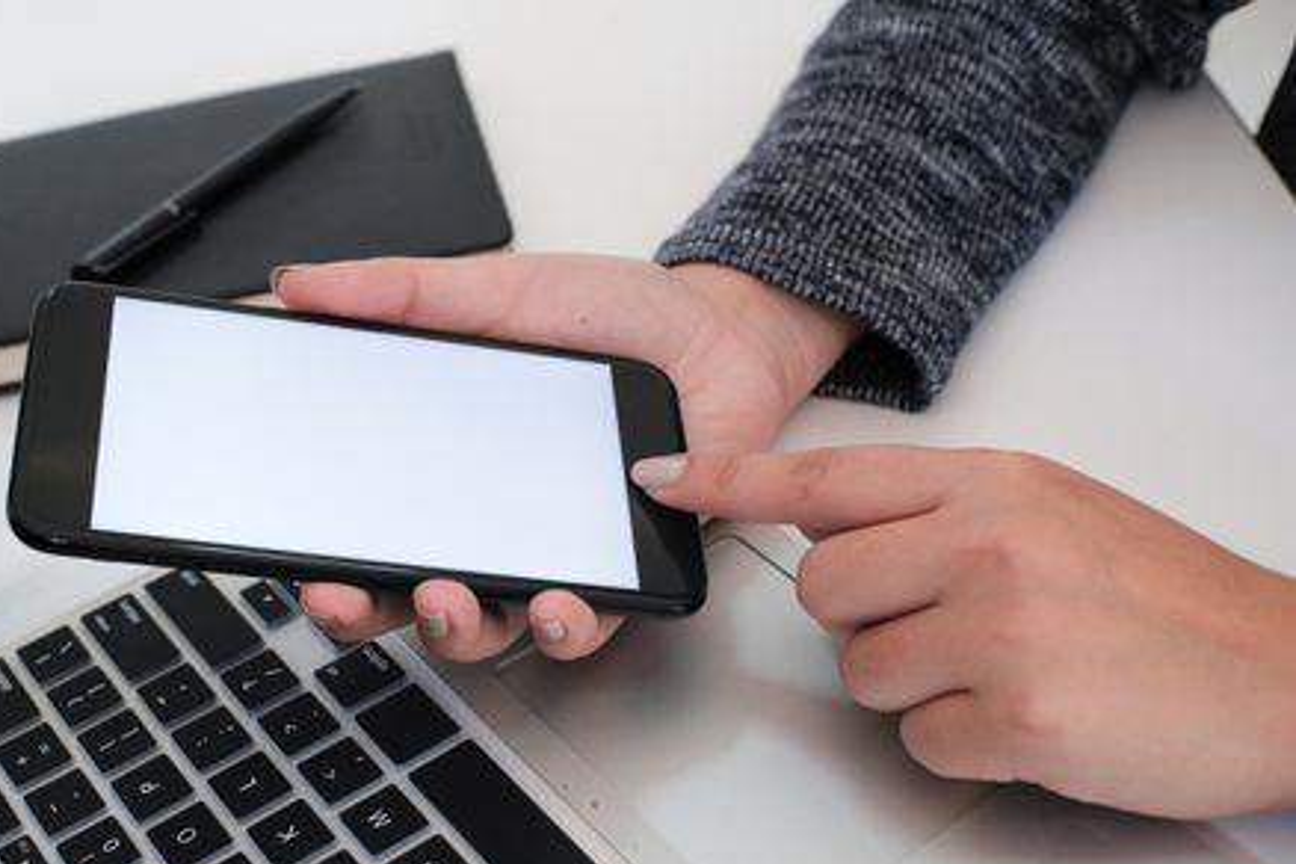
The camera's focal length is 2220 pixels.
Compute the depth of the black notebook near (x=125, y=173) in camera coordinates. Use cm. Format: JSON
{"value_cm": 70.5}
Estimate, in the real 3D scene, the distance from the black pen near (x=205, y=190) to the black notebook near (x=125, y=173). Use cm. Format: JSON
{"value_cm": 4.3}
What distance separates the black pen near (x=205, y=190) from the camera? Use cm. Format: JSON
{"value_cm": 67.5}
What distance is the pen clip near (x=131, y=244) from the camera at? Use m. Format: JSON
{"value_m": 0.659}
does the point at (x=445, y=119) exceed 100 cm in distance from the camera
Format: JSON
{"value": false}
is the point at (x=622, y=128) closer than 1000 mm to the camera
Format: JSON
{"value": true}
